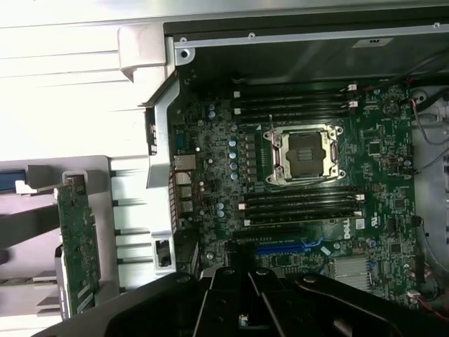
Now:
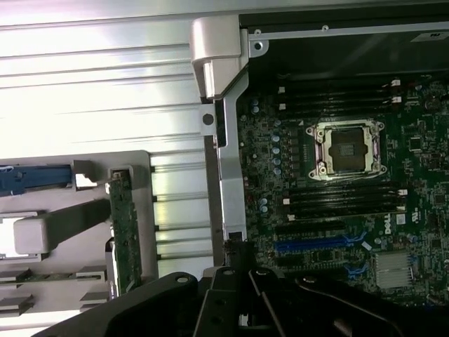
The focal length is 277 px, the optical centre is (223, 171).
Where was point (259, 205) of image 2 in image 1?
[217, 210]
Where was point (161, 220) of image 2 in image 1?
[122, 224]
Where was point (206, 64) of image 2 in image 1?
[134, 72]
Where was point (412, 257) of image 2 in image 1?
[372, 262]
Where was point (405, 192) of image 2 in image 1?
[362, 196]
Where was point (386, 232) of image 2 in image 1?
[346, 236]
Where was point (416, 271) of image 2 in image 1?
[375, 276]
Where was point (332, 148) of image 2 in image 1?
[289, 153]
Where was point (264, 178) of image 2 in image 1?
[221, 183]
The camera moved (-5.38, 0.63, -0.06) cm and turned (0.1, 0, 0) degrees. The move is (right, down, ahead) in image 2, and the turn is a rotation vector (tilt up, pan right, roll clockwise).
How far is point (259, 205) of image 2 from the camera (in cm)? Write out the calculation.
Same point in image 1: (217, 210)
Lens distortion: small
Without the rotation = (217, 210) rotated by (-0.1, 0, 0) degrees = (217, 210)
Disparity in x = 217 - 259 = -42 px
Pixels from centre = 217 - 223 = -6 px
Depth = (focal length * move right - pixels from centre * move ahead) / disparity = (277 * (-5.38) - (-6) * (-0.06)) / (-42) = (-1490.26 - 0.36) / (-42) = -1490.62 / (-42) = 35.5 cm
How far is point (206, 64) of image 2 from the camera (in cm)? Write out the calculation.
Same point in image 1: (134, 72)
Lens distortion: small
Without the rotation = (134, 72) rotated by (-0.1, 0, 0) degrees = (134, 73)
Disparity in x = 134 - 206 = -72 px
Pixels from centre = 134 - 223 = -89 px
Depth = (focal length * move right - pixels from centre * move ahead) / disparity = (277 * (-5.38) - (-89) * (-0.06)) / (-72) = (-1490.26 - 5.34) / (-72) = -1495.6 / (-72) = 20.8 cm
